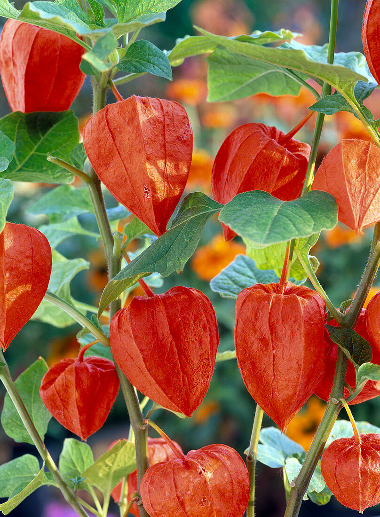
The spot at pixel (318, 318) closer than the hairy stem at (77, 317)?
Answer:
Yep
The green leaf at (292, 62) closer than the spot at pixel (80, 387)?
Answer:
Yep
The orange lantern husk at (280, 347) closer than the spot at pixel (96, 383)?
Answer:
Yep
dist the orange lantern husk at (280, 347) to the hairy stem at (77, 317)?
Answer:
109 mm
